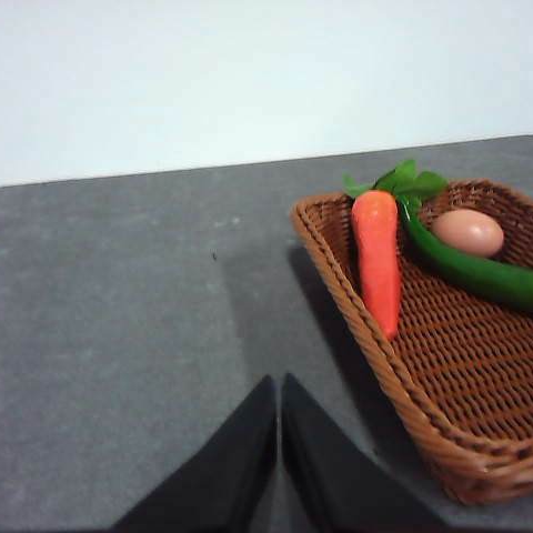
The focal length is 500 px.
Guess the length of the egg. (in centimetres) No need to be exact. 6 cm
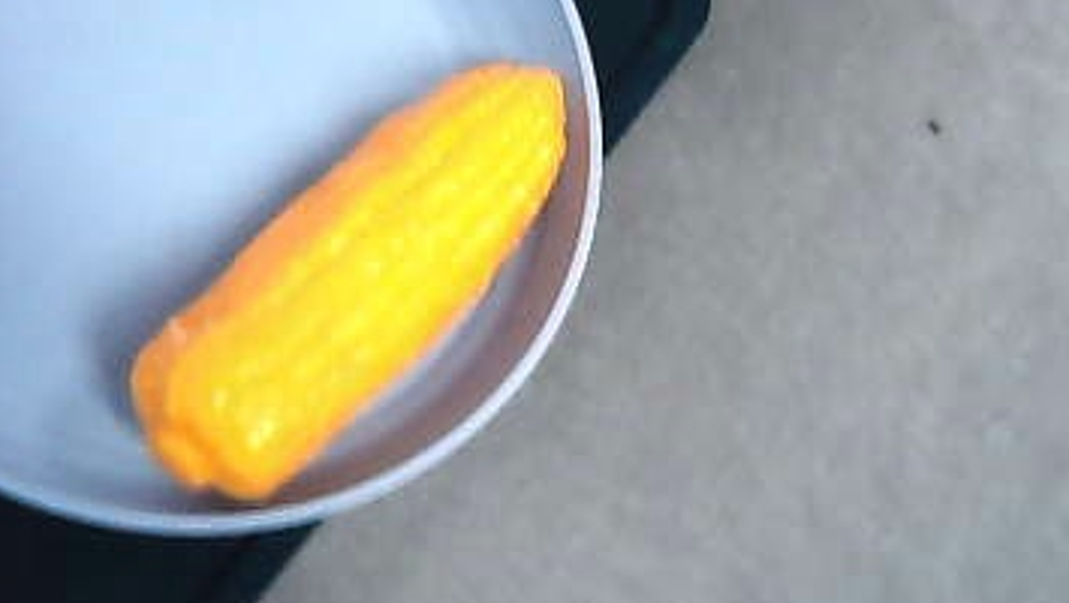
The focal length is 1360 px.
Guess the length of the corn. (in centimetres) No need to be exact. 14 cm
